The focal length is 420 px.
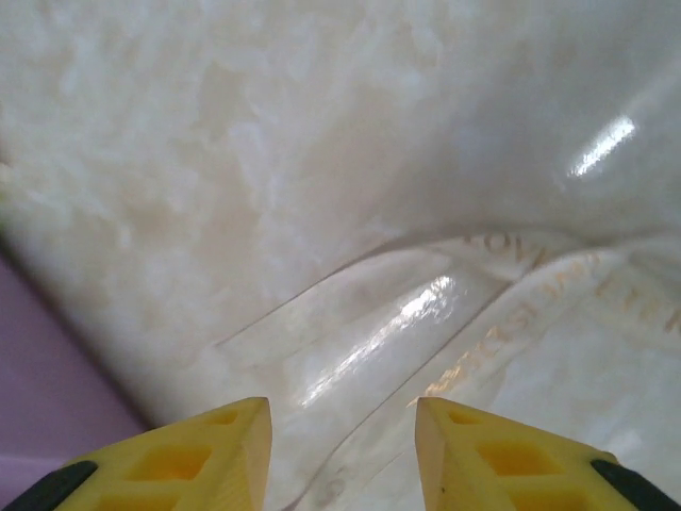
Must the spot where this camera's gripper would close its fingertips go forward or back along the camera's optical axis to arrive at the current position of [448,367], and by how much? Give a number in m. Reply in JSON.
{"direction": "forward", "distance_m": 0.097}

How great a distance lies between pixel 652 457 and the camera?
0.542ft

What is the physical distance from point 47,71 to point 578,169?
28.7cm

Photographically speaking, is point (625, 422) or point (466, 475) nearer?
point (466, 475)

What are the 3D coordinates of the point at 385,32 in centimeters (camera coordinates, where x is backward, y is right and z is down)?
(-16.9, 1.8, -9.2)

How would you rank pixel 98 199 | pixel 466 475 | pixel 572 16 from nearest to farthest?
1. pixel 466 475
2. pixel 572 16
3. pixel 98 199

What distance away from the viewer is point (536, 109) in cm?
15.4

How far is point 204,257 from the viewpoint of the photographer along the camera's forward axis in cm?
23.0

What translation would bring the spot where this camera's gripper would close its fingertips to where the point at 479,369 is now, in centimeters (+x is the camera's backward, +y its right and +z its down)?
(-9.1, 6.1, 1.3)

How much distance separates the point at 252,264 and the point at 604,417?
173 millimetres

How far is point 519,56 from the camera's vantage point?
0.153m

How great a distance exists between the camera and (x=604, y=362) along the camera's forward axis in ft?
0.539

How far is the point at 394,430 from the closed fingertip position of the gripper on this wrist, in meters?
0.128

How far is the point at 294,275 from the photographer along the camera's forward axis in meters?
0.210

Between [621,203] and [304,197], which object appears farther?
[304,197]

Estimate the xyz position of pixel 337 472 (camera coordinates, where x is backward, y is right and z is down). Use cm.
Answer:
(-22.7, -0.2, 11.6)

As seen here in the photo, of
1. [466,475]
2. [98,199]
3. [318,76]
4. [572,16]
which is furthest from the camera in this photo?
[98,199]

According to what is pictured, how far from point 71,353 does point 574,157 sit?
11.96 inches

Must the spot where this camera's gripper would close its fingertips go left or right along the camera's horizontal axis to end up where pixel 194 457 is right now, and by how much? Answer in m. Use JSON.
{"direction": "left", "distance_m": 0.026}

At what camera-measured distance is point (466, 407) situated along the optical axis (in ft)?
0.274

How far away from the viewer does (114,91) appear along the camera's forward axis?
0.228m

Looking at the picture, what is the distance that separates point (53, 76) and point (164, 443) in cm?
26.1

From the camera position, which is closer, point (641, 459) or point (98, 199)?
point (641, 459)

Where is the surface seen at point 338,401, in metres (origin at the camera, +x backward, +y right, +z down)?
(-0.217, -0.001, 0.073)

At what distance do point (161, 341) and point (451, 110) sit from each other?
21.1 cm

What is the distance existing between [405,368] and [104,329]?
0.665 feet

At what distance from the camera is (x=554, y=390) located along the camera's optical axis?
0.174 meters
